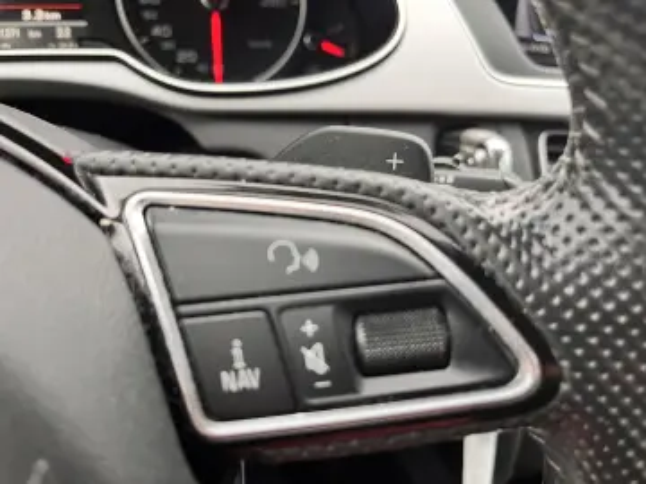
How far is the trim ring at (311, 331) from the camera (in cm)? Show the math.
Edge pixels: (175, 377), (521, 334)
Physical span ≈ 6.2 cm
Span in the image = √((521 - 175)² + (377 - 334)²) = 349 px
Focal length ≈ 490 px
Distance = focal length · physical span / span in the image = 490 · 6.2 / 349 = 8.7 cm
